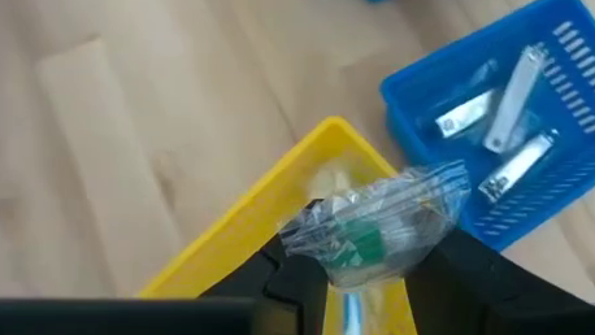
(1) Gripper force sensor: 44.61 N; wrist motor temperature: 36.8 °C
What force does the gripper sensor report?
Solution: 44.61 N
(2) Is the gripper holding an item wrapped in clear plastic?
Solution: Yes, the gripper is holding an item wrapped in clear plastic.
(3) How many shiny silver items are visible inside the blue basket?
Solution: Three items
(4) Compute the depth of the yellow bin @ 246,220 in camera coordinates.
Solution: 9.5 inches, roughly.
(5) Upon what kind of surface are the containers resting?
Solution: The containers are resting on a light brown surface with a wood-like appearance.
